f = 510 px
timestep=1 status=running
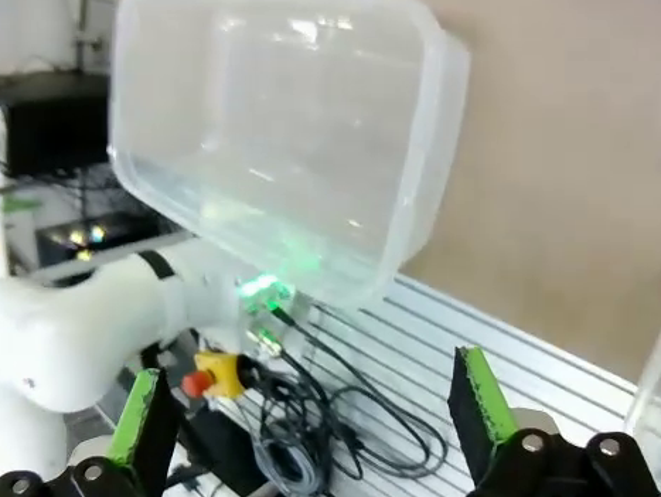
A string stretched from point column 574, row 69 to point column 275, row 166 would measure 28.3 cm.
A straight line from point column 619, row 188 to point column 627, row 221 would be 2.2 cm long.
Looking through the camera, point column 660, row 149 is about 27.6 cm away.
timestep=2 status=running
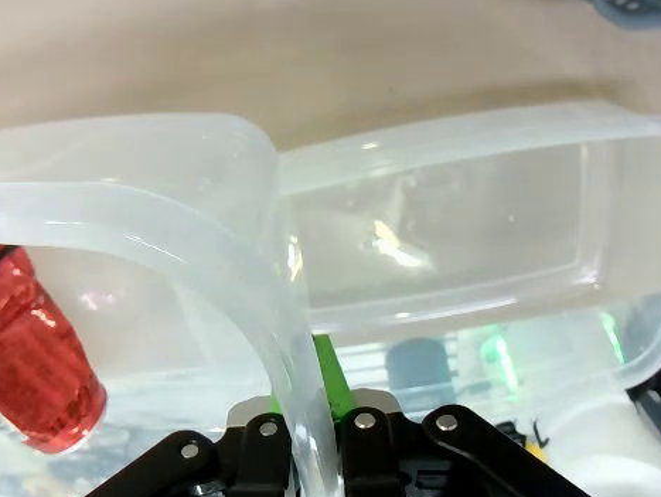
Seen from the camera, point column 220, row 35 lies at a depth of 29.8 cm.
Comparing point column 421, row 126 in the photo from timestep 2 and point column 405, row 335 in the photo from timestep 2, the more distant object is point column 405, row 335 in the photo from timestep 2.
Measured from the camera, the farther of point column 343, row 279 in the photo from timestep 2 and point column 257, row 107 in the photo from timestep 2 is point column 343, row 279 in the photo from timestep 2.
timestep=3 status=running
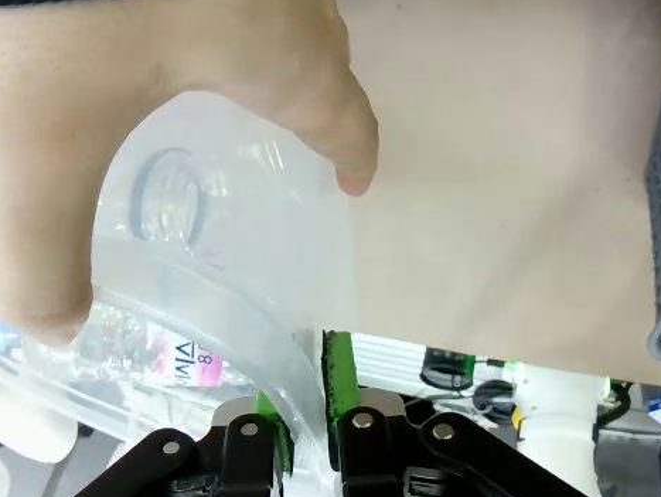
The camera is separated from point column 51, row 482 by 271.9 cm.
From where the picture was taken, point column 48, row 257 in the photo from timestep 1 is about 203.7 cm away.
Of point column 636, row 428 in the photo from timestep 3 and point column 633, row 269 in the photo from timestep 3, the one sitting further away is point column 636, row 428 in the photo from timestep 3.
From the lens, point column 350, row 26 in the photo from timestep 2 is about 29.7 cm away.
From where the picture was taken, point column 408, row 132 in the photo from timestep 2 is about 33.5 cm away.
